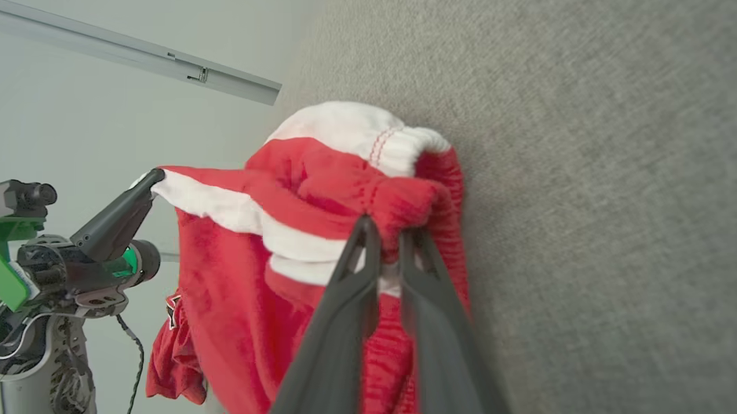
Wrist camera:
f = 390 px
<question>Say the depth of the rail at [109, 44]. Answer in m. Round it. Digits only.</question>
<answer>0.65</answer>
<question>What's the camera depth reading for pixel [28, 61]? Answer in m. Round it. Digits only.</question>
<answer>0.66</answer>
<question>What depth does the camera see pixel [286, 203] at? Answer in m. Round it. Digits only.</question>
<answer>0.14</answer>
